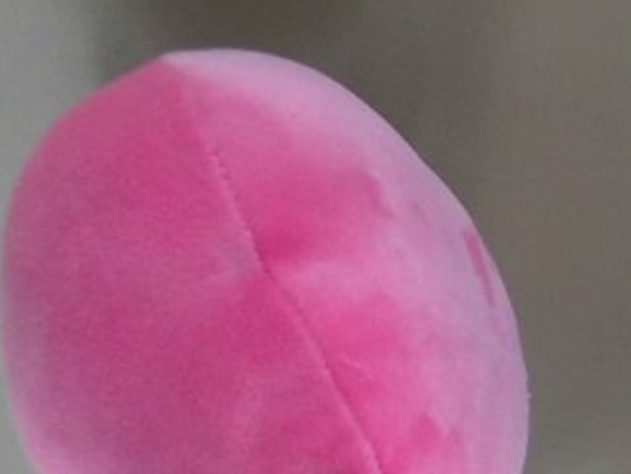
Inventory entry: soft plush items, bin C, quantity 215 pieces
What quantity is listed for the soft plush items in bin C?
The listed quantity is 215 pieces.
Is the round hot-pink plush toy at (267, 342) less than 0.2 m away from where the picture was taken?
Yes
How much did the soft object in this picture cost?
I can't tell its price from the photo.
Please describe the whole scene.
A rounded, pink, fuzzy-looking object fills much of the view, with a stitched seam running down it and its lower part cut off by the bottom edge. Its fabric has lighter and darker patches. The background is a plain, blurry grey-brown.
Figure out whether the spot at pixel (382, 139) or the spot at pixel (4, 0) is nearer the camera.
spot at pixel (382, 139)
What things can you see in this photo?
I can see one rounded pink plush object with a stitched seam, in front of a blurry grey background.
